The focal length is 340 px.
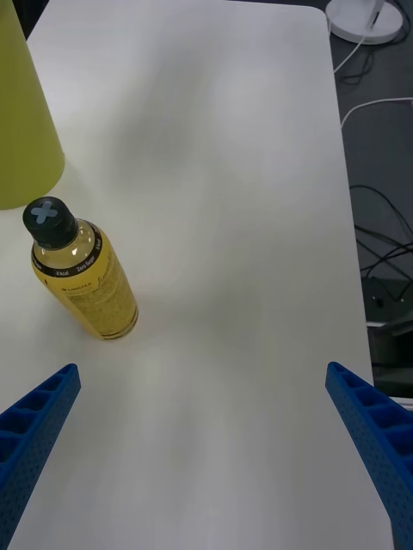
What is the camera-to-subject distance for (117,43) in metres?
0.67

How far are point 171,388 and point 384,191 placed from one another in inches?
61.95

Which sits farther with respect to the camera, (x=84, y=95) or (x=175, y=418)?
(x=84, y=95)

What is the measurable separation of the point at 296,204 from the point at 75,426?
40.2 centimetres

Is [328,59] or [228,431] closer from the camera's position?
[228,431]

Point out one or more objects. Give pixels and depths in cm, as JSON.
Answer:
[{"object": "dark cap", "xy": [48, 219], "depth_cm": 22.3}]

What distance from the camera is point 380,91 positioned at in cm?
188.9

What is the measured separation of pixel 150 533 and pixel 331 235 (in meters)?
0.41

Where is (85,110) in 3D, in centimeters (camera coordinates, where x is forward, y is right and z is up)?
(57.8, -20.6, 28.7)

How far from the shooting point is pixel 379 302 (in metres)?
1.02

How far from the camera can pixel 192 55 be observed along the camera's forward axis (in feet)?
2.15

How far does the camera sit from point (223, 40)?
68.3cm

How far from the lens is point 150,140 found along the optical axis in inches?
21.56

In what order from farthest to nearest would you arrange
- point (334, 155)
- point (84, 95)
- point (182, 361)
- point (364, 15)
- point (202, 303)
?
point (364, 15), point (84, 95), point (334, 155), point (202, 303), point (182, 361)

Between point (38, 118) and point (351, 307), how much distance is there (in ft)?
1.50

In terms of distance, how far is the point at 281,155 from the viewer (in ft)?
1.77

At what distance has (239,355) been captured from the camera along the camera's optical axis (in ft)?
1.28

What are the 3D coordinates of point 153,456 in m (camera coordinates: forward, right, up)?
(0.340, -0.052, -0.183)
